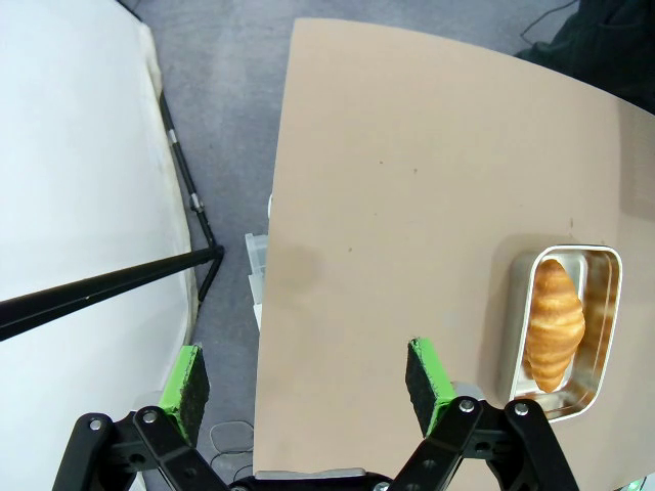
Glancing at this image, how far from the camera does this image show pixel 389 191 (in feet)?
1.09

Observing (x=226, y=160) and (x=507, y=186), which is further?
(x=226, y=160)

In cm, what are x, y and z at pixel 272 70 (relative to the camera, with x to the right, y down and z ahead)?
(-18.3, -60.3, 113.1)

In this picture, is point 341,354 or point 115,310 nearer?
point 341,354

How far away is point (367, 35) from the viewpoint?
318 millimetres

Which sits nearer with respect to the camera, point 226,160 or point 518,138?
point 518,138

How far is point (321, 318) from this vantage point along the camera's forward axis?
0.34m

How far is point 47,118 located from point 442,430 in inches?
34.10

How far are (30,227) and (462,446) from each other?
2.428ft

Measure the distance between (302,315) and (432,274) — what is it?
128 mm

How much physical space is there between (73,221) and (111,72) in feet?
1.65

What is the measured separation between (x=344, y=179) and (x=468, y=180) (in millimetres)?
120

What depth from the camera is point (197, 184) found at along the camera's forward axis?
116.6 cm

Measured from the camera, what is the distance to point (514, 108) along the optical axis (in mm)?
330

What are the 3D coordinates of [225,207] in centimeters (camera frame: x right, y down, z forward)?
(-33.2, -14.3, 117.5)

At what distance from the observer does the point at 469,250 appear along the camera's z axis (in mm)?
341

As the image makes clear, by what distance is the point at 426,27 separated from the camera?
3.742ft

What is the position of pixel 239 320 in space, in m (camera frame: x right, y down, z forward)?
(-0.295, 0.235, 1.214)

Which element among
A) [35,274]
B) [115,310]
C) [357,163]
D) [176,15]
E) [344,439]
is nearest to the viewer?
[357,163]

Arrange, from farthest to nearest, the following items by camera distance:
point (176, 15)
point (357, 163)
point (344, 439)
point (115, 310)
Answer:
point (176, 15), point (115, 310), point (344, 439), point (357, 163)

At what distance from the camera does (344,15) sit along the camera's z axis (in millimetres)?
1125

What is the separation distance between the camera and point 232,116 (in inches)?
45.08
